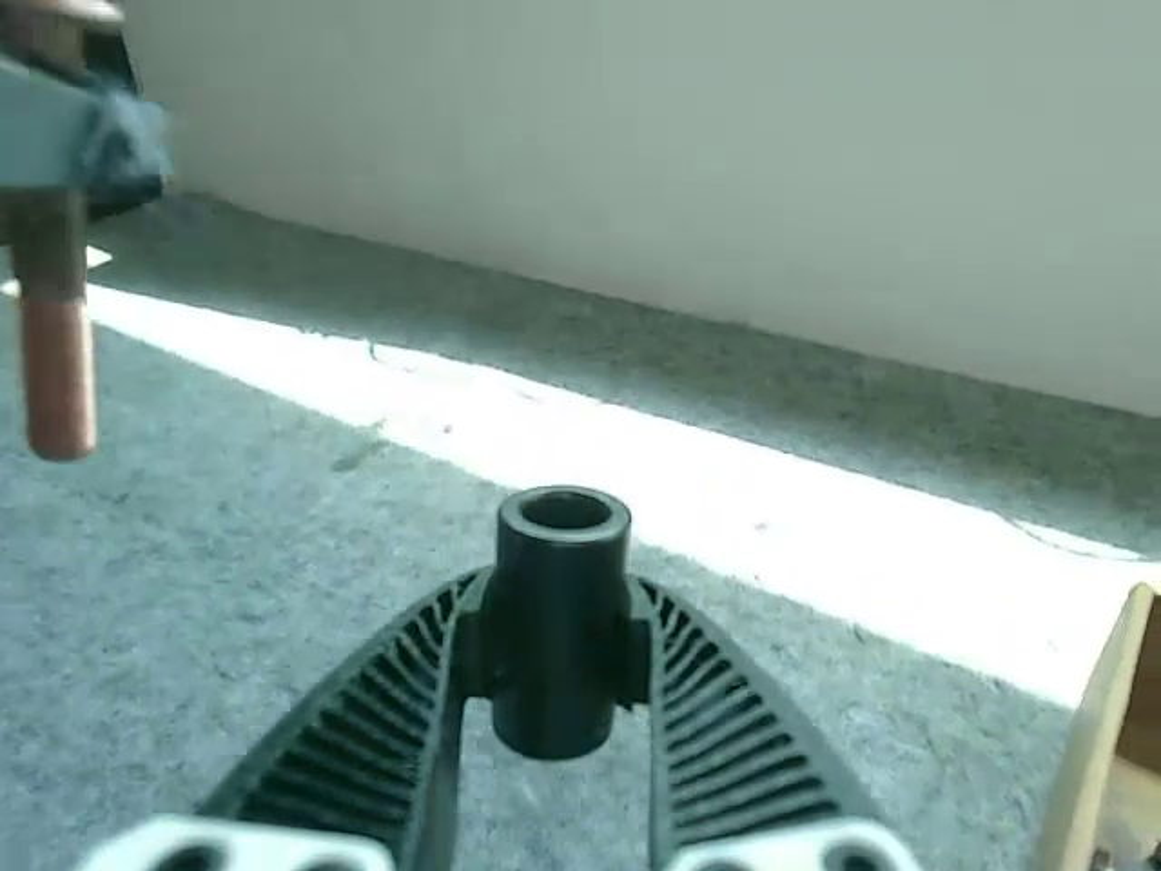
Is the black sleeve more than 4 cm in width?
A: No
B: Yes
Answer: A
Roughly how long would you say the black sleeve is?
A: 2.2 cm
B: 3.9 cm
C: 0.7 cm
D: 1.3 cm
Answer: B
